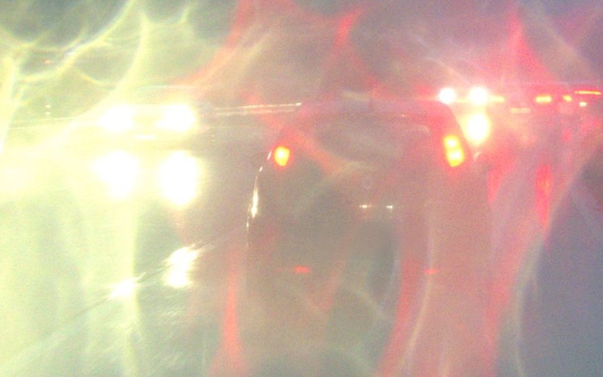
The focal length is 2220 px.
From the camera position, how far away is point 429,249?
1375 cm

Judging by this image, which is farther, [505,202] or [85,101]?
[85,101]

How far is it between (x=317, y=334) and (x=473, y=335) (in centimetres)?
97

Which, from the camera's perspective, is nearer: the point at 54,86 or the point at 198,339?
the point at 198,339

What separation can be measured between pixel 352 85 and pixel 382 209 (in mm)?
814

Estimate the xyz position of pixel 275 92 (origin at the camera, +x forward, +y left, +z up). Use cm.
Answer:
(1399, 16, 60)

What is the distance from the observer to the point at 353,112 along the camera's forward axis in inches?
547

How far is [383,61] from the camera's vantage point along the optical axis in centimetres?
1369

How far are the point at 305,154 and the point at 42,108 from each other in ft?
127

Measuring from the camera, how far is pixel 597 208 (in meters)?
20.1

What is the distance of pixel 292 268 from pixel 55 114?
3917 cm

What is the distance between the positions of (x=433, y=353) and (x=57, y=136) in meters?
39.2

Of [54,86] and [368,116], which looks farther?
[54,86]

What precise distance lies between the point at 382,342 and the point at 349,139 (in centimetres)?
127

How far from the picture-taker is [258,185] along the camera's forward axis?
1385 cm

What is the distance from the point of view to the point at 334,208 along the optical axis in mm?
13753

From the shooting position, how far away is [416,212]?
13.7 m

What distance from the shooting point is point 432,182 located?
13.7 metres

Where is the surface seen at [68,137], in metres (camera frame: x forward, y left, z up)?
(52.56, 5.51, 1.20)

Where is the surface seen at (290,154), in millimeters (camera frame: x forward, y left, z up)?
(14072, 67, 211)

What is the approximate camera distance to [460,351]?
13689 mm
